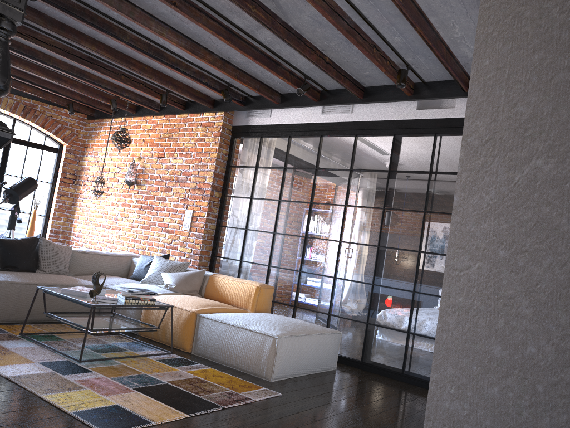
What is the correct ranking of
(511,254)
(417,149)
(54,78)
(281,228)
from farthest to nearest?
(54,78) > (281,228) > (417,149) > (511,254)

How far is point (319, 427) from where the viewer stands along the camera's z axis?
289 cm

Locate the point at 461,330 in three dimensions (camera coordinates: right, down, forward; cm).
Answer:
(22, 14, 61)

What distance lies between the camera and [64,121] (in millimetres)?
7595

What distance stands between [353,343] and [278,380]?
124cm

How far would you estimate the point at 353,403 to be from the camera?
3.51m

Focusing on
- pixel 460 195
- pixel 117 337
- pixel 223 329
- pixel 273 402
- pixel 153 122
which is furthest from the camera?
pixel 153 122

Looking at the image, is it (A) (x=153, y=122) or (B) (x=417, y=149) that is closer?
(B) (x=417, y=149)

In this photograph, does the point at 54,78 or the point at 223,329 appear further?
the point at 54,78

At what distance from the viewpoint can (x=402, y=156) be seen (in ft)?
15.8

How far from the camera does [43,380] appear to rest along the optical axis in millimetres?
2919

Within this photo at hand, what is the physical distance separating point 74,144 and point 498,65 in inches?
313

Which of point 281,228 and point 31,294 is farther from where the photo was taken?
point 281,228

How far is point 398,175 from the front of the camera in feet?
15.8

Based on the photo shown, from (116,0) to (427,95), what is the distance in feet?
9.01

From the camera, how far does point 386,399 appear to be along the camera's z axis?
12.4 ft

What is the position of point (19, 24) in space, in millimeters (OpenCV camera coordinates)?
(-1043, -754, 1937)

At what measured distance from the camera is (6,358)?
325 centimetres

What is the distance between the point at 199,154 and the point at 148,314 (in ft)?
7.71

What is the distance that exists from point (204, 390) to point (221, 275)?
7.11 feet

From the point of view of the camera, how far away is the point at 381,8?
3.38 m

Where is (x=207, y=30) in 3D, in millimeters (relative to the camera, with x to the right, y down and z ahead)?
(-608, -1468, 3895)

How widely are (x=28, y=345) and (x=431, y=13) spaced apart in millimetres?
3720
